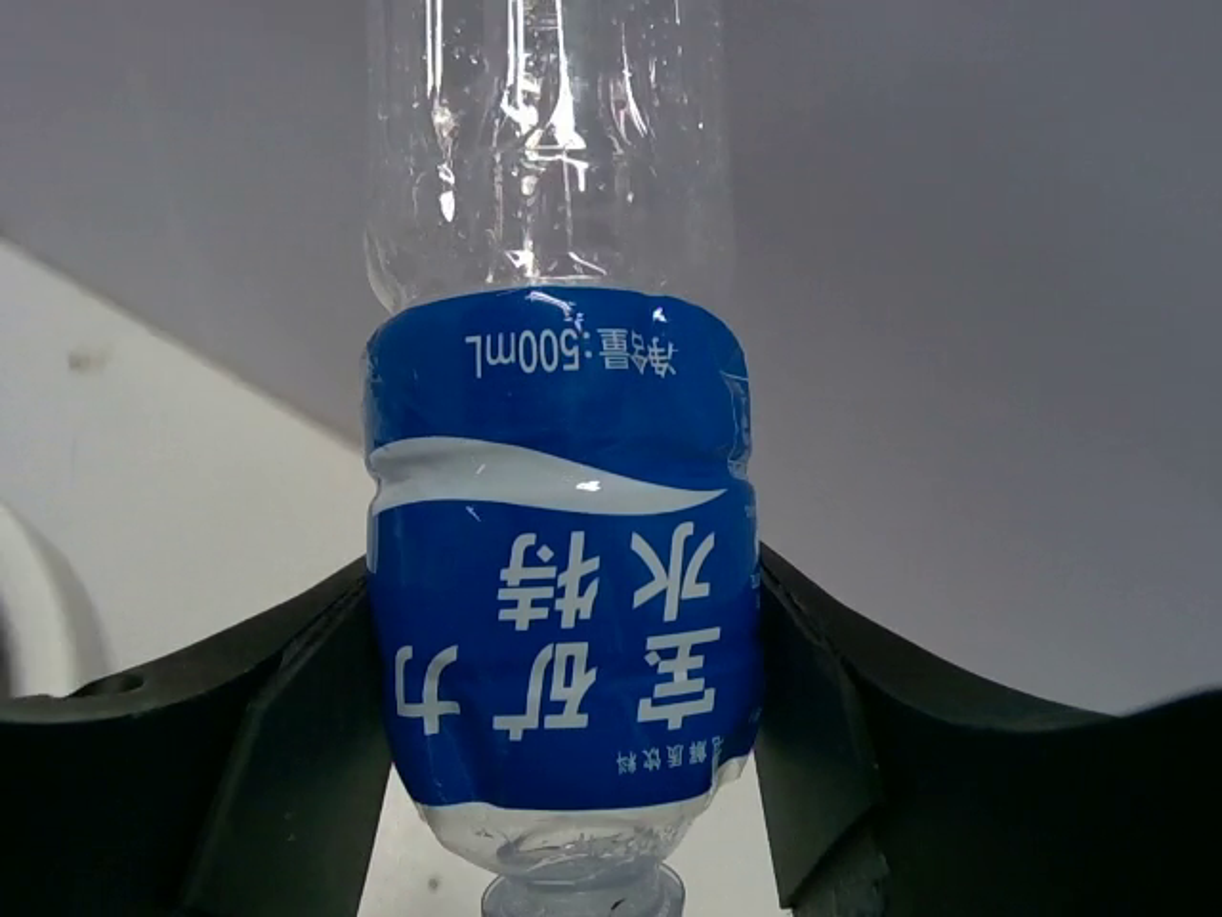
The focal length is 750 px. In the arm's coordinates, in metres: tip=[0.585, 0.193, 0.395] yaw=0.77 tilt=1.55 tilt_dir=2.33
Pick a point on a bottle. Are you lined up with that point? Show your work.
Bottle: at (566, 545)
Where the gripper would land if lowered vertically: (579, 553)
Gap right in the image ~ -0.010 m
Gap up in the image ~ -0.028 m
Image right, in the arm's axes = (cos(yaw), sin(yaw)) = (cos(0.77), sin(0.77)) = (0.718, 0.696)
Image up, in the arm's axes = (-sin(yaw), cos(yaw)) = (-0.696, 0.718)
Move = gap right * image right + gap up * image up = -0.010 * (0.718, 0.696) + (-0.028) * (-0.696, 0.718) = (0.012, -0.027) m
New position = tip + move = (0.585, 0.193) + (0.012, -0.027) = (0.597, 0.166) m
Distance to move = sqrt(0.012**2 + (-0.027)**2) = 0.030 m
Lined up (within 0.02 m)? 0.030 >= 0.02, so no
